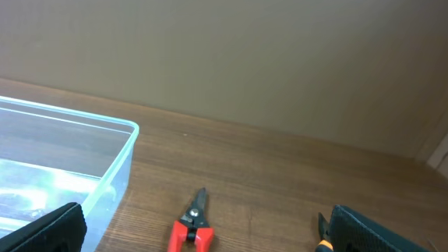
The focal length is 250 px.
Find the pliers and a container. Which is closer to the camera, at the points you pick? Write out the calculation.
Pliers: at (192, 229), depth ≈ 30.7 cm
Container: at (47, 153), depth ≈ 36.0 cm
Depths: 30.7 < 36.0
Closer to the camera: pliers
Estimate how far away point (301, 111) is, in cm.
61.1
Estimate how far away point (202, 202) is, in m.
0.352
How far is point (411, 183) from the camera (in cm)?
52.8
